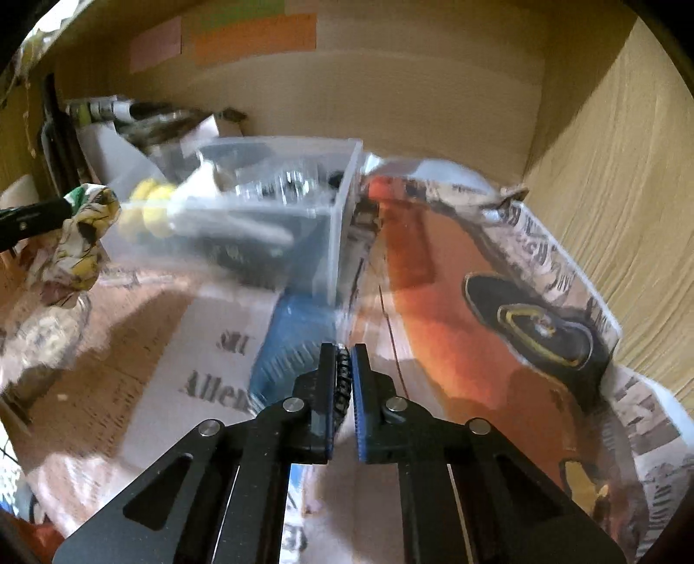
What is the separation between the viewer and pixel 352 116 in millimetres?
315

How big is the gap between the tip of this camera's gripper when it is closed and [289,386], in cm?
3.6

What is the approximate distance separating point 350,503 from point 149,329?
172mm

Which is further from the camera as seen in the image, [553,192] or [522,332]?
[553,192]

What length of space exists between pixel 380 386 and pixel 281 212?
0.107 meters

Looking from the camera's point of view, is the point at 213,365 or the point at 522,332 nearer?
the point at 213,365

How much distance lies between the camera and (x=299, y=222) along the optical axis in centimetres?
14.9

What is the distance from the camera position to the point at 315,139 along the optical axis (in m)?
0.253

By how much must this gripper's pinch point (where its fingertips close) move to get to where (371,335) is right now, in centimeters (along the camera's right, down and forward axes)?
(1.9, -0.6, 4.2)

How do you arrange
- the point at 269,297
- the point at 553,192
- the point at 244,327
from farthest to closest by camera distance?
1. the point at 553,192
2. the point at 269,297
3. the point at 244,327

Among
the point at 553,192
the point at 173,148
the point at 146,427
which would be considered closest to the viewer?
the point at 146,427

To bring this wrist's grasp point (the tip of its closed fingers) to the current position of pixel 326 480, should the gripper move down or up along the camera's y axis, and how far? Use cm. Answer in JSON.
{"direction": "down", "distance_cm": 5.1}

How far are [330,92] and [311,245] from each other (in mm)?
277

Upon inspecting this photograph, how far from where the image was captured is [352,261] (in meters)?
0.229

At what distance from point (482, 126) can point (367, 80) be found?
16.7cm

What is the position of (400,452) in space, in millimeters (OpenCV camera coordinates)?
(17, 46, 63)

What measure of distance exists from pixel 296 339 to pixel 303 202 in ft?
0.273

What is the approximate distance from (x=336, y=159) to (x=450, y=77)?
19.9cm

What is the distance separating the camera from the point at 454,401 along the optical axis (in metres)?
0.131

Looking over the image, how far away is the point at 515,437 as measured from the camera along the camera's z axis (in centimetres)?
11.1

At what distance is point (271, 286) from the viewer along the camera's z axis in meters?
0.197

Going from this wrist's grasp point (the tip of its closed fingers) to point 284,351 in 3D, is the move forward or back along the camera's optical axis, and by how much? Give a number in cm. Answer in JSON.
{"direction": "forward", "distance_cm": 2.8}

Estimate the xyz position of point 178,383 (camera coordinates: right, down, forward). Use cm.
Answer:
(-9.7, 5.7, 13.2)

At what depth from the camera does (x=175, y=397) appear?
125 mm

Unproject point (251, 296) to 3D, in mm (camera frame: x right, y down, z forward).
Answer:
(-66, 6, 188)

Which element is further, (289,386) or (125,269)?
(125,269)

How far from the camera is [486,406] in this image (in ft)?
0.419
